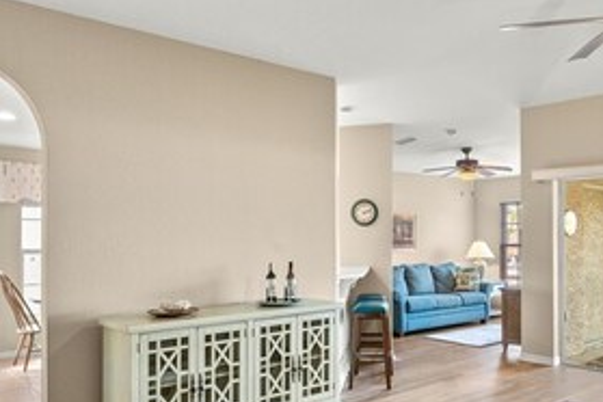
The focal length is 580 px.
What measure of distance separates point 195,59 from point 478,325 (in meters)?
6.03

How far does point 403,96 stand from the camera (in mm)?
5659

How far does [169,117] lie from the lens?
167 inches

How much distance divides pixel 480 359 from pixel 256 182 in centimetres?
324

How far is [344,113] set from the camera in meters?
6.63

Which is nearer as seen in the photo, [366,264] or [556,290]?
[556,290]

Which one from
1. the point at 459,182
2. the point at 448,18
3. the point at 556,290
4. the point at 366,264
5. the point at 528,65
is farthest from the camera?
the point at 459,182

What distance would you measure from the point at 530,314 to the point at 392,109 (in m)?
2.67

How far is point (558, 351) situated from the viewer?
555 centimetres

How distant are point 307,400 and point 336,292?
114 cm

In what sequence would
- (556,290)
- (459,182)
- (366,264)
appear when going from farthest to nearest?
(459,182) → (366,264) → (556,290)

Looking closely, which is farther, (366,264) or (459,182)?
(459,182)

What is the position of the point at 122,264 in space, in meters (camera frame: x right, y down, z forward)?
(-1.10, 0.42, 4.02)

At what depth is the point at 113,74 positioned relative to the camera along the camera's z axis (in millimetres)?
4057

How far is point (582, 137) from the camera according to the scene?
214 inches

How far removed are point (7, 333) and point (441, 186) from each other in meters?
7.52

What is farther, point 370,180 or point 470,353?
point 370,180

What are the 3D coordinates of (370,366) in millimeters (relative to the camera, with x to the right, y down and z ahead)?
(774, 1757, 6023)

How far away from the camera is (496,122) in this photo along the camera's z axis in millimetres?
6724

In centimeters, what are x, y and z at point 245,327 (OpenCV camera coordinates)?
(-32, 82, 384)

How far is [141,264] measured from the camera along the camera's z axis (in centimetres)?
409

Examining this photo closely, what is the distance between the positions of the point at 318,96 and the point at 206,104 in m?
1.01

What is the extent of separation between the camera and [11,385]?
5751mm
